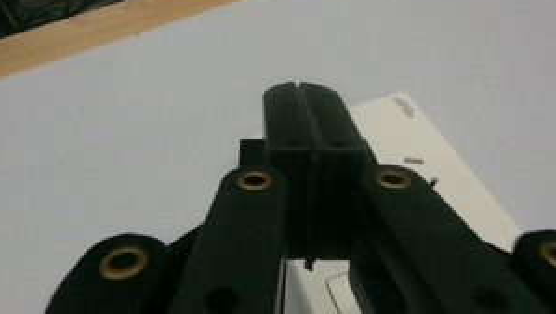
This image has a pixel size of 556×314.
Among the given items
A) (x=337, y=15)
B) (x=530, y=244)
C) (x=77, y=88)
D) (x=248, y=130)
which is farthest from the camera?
(x=337, y=15)

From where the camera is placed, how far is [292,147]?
8.5cm

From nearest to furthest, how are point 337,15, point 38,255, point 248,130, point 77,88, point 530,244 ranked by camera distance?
point 530,244, point 38,255, point 248,130, point 77,88, point 337,15

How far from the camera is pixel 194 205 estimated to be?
20.5cm

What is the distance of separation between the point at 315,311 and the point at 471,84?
0.582 feet

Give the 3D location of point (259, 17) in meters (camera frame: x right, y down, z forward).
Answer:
(-0.015, -0.113, 0.320)

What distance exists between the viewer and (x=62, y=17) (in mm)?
1696

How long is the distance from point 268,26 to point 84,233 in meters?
0.200

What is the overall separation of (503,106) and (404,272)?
208 millimetres

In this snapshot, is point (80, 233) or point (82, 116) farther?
point (82, 116)

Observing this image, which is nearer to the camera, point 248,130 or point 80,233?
point 80,233

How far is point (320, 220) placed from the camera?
0.293 feet

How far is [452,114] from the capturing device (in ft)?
0.763

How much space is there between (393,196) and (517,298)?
0.084ft

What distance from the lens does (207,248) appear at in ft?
0.201

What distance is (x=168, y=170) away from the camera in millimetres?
222

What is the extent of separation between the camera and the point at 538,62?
25.3 cm

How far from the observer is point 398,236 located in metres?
0.064

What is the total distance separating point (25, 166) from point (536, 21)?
34.8 centimetres

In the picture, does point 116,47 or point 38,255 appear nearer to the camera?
point 38,255

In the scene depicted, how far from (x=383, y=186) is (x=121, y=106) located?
0.224m

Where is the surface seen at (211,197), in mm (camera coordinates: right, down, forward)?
(-34, 21, 208)

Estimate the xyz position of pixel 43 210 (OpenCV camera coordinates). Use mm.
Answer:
(-123, 28, 211)
